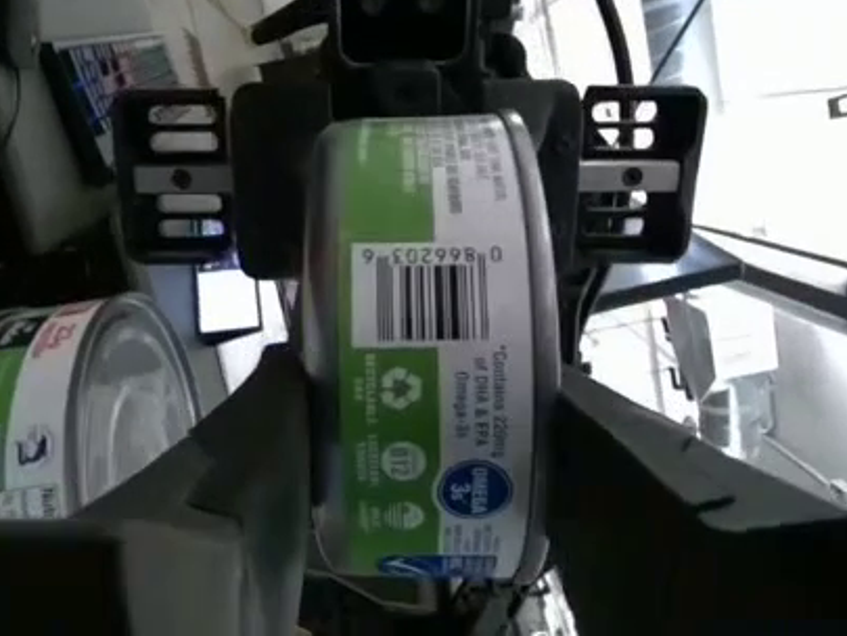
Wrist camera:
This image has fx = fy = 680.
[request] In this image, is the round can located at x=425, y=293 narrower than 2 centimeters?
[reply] No.
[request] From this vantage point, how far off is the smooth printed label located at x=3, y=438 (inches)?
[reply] 5.2 inches, roughly.
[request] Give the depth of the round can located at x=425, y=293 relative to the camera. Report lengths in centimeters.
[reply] I'd estimate 9.1 centimeters.
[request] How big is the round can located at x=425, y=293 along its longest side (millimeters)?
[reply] Approximately 68 millimeters.
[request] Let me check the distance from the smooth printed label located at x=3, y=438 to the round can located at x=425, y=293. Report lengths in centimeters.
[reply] Around 9.3 centimeters.
